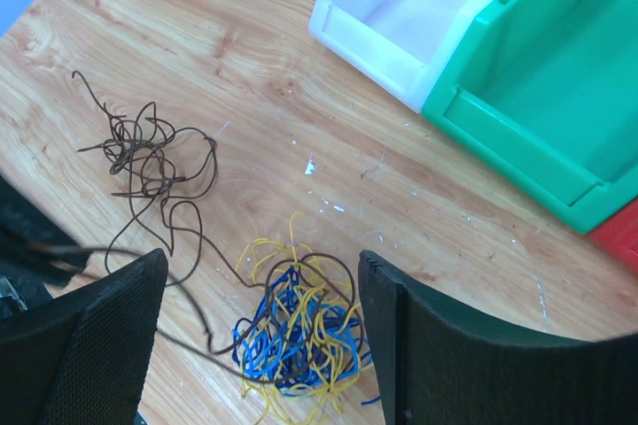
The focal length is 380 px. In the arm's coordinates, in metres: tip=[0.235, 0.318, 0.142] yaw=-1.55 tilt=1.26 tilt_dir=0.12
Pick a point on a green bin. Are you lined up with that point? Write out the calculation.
Green bin: at (544, 98)
Where the gripper would land if lowered vertically: (321, 302)
Offset right in the picture ≈ 0.162 m
Offset up in the picture ≈ 0.134 m
Picture right, in the arm's axes = (cos(yaw), sin(yaw)) = (cos(-1.55), sin(-1.55)) = (0.021, -1.000)
Picture up, in the arm's axes = (-sin(yaw), cos(yaw)) = (1.000, 0.021)
Move = offset right × picture right + offset up × picture up = 0.162 × (0.021, -1.000) + 0.134 × (1.000, 0.021) = (0.137, -0.159) m
New position = tip + move = (0.235, 0.318) + (0.137, -0.159) = (0.372, 0.159) m
Distance to move = √(0.137² + (-0.159)²) = 0.210 m
Lined up (within 0.02 m)? 0.210 ≥ 0.02, so no
